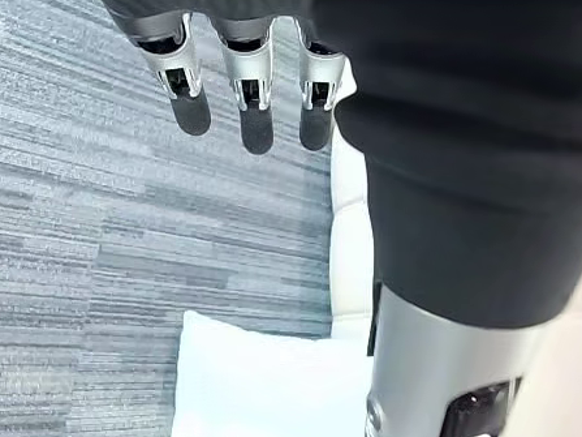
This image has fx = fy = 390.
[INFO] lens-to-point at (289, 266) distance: 706 mm
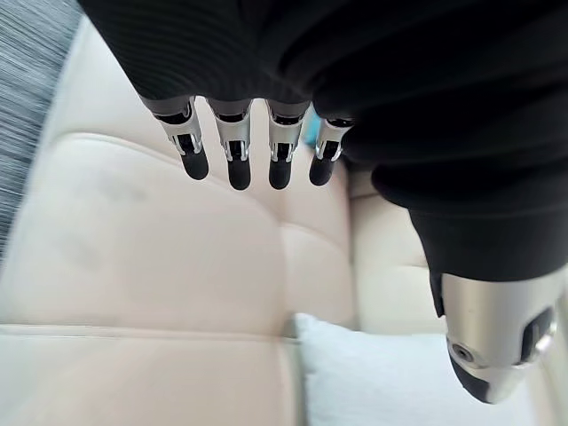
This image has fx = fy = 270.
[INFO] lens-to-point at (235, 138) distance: 151 mm
